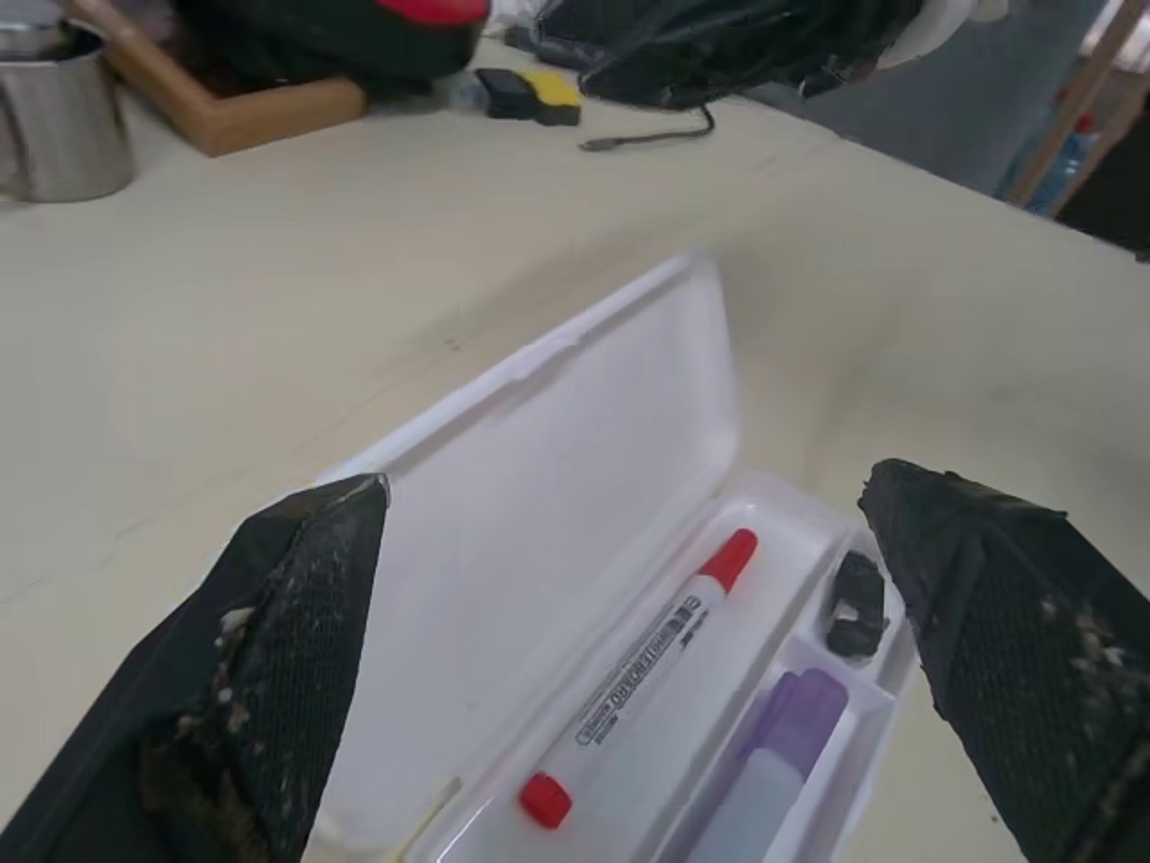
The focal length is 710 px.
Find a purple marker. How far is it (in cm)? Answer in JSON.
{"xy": [804, 709], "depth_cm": 21.6}
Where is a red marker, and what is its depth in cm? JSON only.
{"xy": [572, 763], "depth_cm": 20.5}
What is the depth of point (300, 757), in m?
0.07
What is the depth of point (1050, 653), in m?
0.07
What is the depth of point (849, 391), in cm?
36.5
